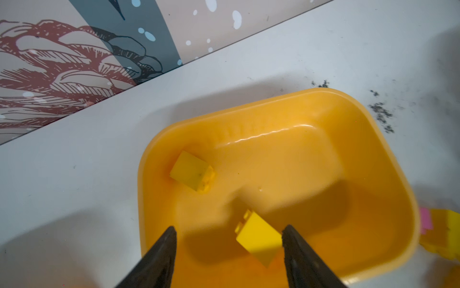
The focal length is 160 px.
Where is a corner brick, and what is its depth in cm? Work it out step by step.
Location: (192, 171)
Opposite edges: (175, 162), (208, 180)
Apparent size = √((208 − 175)² + (180 − 162)²) = 38 px
Real size ≈ 4.4 cm
Distance from the camera = focal length × real size / apparent size = 160 × 4.4 / 38 = 18.5 cm
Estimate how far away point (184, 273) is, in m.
0.166
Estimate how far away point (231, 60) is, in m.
0.276
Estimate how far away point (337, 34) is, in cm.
28.7
